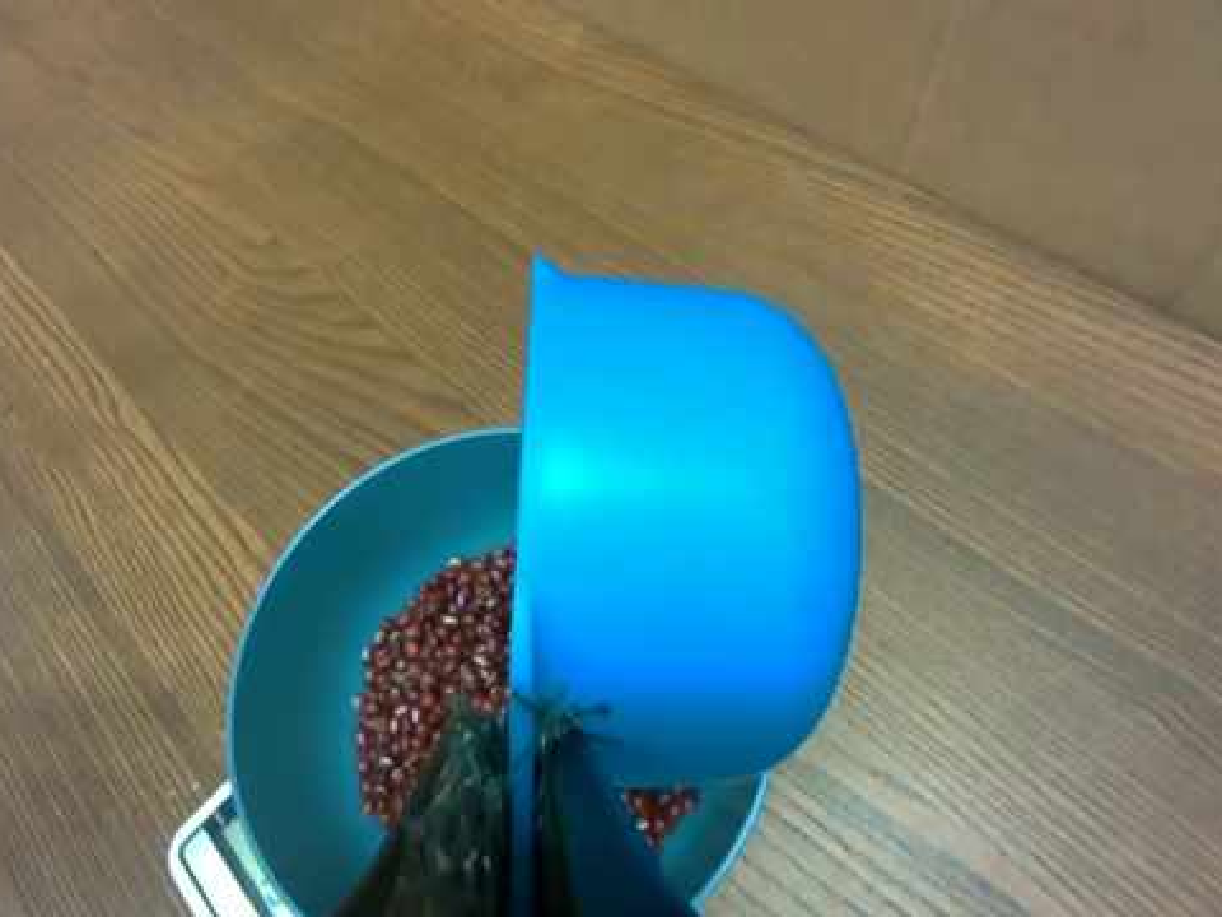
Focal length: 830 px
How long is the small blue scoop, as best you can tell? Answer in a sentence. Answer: Physically, the small blue scoop is about 7.0 cm in length.
